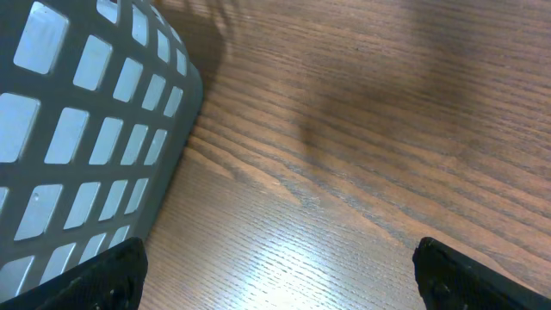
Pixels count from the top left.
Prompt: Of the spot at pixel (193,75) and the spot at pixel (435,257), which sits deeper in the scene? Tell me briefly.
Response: the spot at pixel (193,75)

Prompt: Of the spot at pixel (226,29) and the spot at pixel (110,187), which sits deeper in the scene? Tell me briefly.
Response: the spot at pixel (226,29)

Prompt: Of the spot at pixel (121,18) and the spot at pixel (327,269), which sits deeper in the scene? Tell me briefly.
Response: the spot at pixel (327,269)

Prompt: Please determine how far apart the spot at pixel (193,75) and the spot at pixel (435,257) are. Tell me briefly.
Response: I'd say 187 mm.

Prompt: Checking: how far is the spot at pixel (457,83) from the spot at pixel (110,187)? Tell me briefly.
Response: Looks like 233 mm.

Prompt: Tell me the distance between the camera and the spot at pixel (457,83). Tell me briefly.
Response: The depth is 194 mm.

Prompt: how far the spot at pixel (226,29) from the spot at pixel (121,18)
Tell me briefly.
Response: About 127 mm, straight-line.

